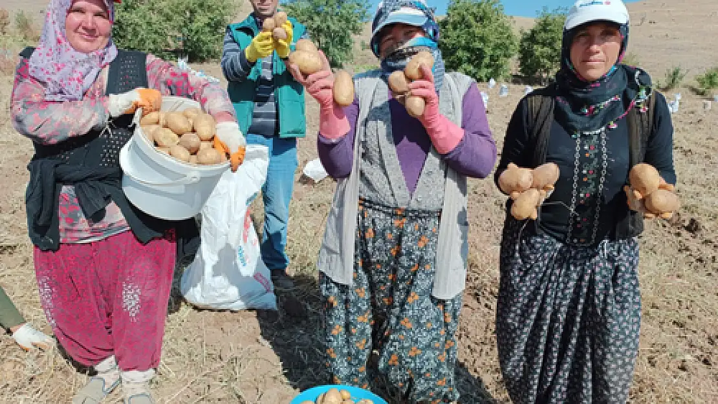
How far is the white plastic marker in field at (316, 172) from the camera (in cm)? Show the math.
Edge pixels: (307, 161), (319, 182)
True size ≈ 23.9 cm
Apparent size = √((319 - 307)² + (182 - 161)²) = 24 px
Focal length ≈ 480 px
Distance = focal length × true size / apparent size = 480 × 23.9 / 24 = 478.0 cm
